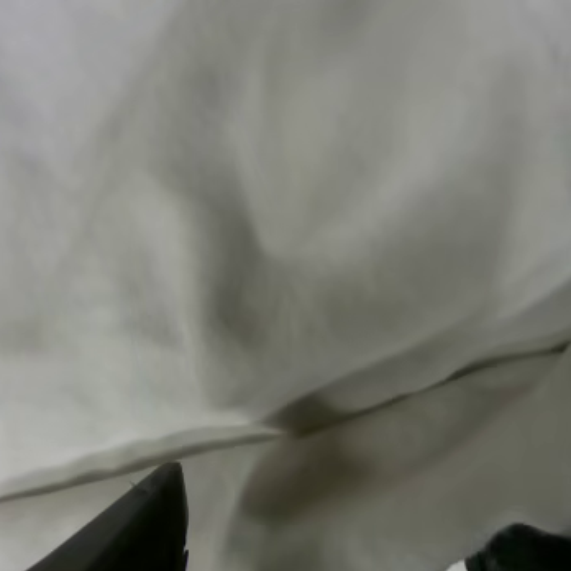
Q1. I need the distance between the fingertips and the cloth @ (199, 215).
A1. The cloth @ (199, 215) is located 5.4 cm from the end effector's fingertips.

